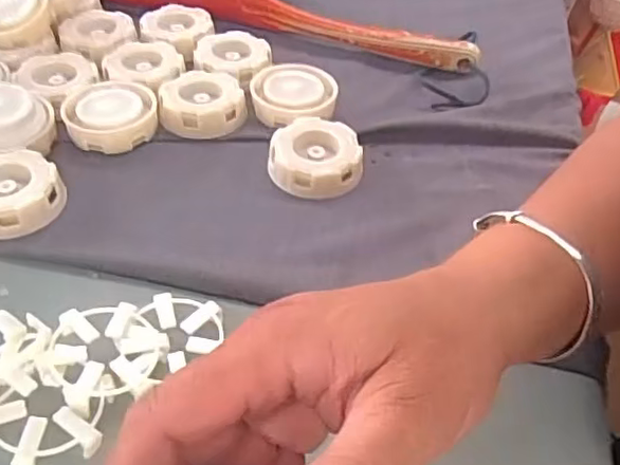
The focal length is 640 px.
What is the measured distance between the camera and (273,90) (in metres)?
0.46

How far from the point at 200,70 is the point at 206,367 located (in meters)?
0.34

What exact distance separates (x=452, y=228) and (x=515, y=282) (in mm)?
171

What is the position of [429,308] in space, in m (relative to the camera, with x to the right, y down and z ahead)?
(0.039, 0.025, 0.207)

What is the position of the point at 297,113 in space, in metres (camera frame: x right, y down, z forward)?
(-0.009, -0.084, 0.453)

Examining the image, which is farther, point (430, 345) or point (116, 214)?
point (116, 214)

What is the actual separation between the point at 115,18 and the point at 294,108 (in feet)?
0.60

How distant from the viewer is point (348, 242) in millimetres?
393

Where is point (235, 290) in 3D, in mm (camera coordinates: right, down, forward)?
(-43, 33, 364)

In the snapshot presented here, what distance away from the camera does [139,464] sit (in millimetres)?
183

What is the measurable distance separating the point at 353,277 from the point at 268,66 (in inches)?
7.76

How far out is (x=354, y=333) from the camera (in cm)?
19.3

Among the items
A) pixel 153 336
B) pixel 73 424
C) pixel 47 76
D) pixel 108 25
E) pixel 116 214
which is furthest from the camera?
pixel 108 25

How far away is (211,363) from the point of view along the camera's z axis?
0.19 m

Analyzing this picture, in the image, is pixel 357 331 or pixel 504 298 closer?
pixel 357 331

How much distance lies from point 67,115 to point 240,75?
131 millimetres

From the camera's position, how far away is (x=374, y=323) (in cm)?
19.5

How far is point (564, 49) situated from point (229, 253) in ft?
1.24

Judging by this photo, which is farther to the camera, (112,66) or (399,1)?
(399,1)

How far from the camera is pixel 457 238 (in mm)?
395

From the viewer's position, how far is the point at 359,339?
0.19 metres

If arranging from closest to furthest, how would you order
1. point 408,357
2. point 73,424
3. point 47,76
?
point 408,357
point 73,424
point 47,76

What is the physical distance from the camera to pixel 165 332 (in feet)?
1.07
